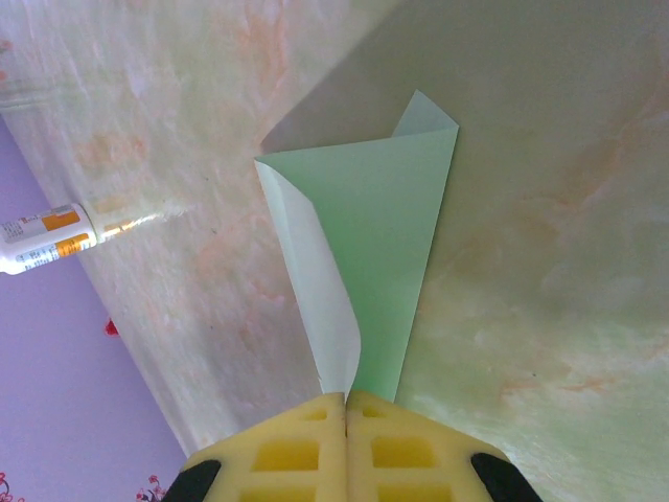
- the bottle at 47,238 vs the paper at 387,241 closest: the paper
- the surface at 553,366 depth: 4.1in
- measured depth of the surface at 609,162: 3.0in
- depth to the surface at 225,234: 8.3in
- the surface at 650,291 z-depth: 3.2in
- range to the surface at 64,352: 24.3in
